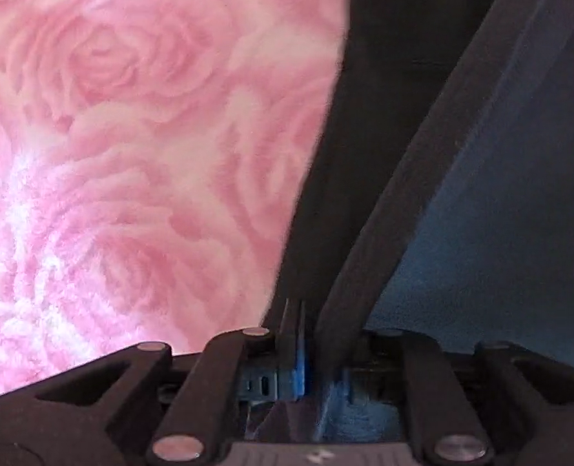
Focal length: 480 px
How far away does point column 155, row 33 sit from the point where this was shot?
25.0cm
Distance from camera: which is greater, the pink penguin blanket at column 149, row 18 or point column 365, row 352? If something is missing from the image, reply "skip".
skip
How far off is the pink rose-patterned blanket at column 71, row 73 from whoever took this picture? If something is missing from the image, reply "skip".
25.3cm
